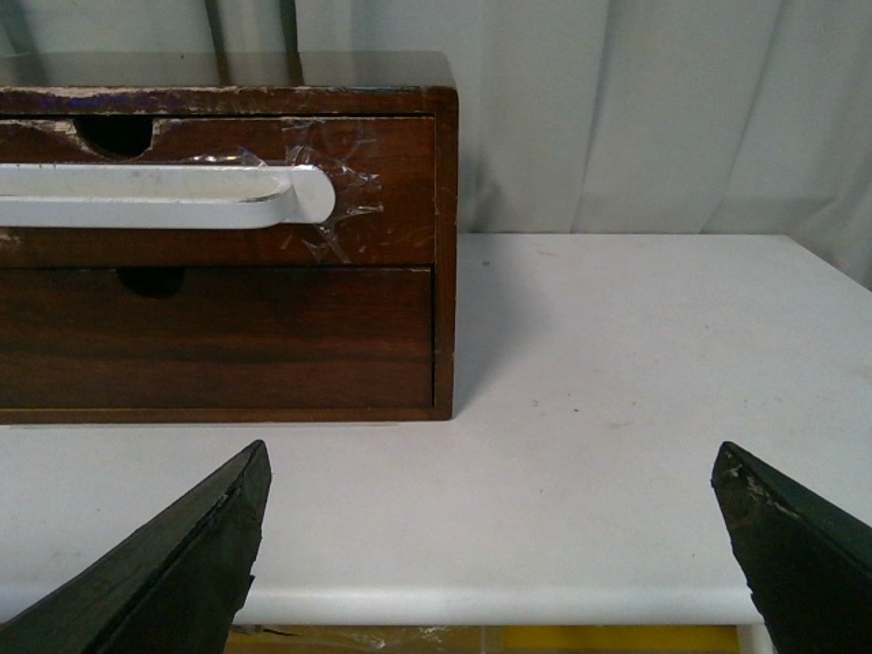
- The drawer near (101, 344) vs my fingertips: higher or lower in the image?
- higher
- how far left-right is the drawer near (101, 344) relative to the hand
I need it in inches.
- left by 8.6 inches
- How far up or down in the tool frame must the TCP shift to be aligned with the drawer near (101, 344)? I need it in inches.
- down by 4.1 inches
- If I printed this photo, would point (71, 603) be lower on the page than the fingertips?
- yes
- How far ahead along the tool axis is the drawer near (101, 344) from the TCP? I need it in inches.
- 8.3 inches
